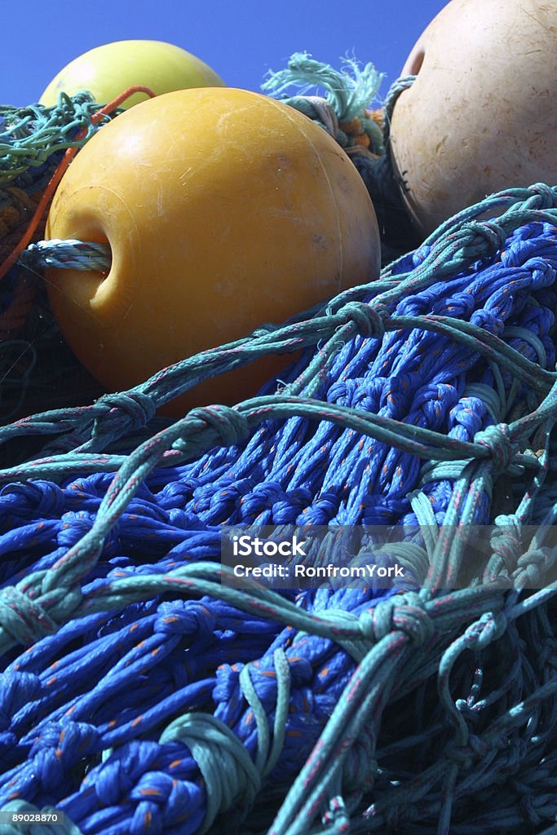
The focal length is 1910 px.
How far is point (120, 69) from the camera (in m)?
1.346
